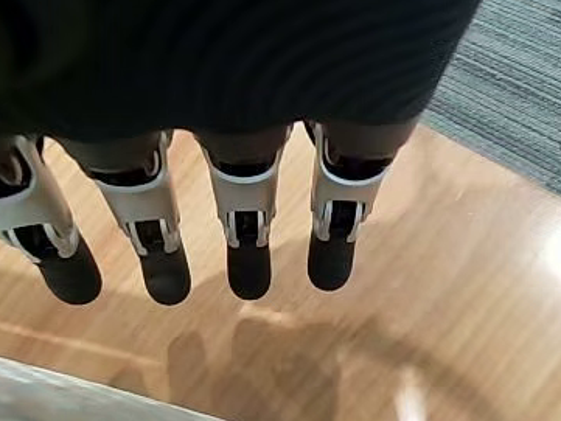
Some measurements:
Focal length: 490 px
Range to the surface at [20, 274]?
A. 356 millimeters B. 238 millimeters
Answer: B. 238 millimeters
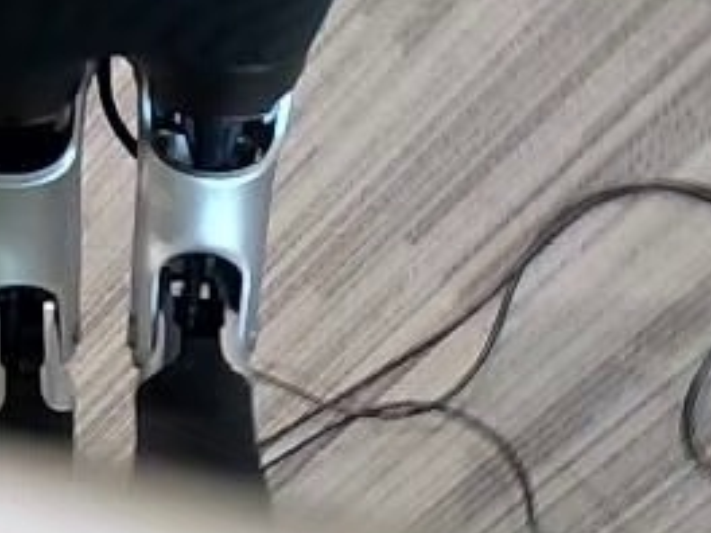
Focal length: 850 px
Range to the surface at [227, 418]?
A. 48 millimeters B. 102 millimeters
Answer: B. 102 millimeters
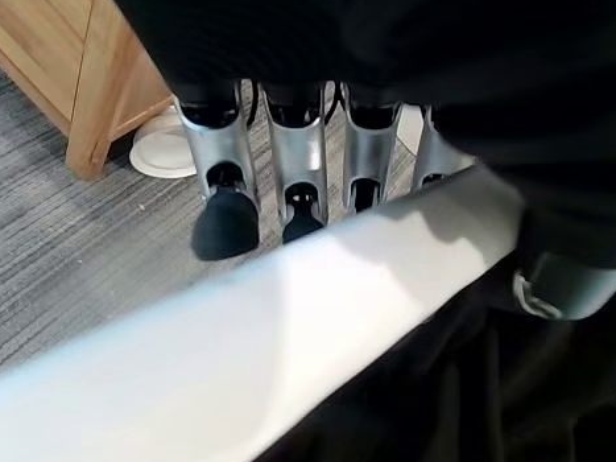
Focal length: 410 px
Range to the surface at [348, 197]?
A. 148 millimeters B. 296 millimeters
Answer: A. 148 millimeters
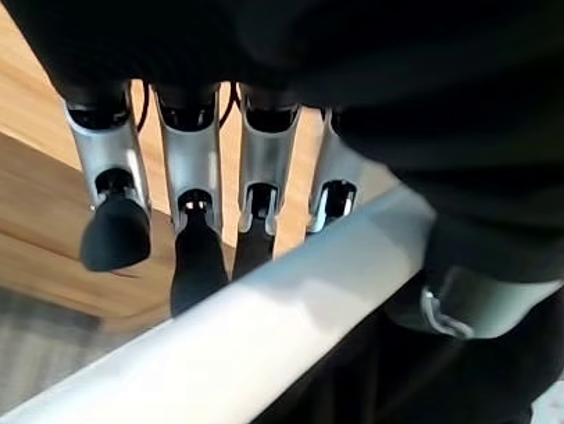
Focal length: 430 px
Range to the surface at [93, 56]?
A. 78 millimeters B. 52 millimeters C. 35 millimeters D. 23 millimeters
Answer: A. 78 millimeters
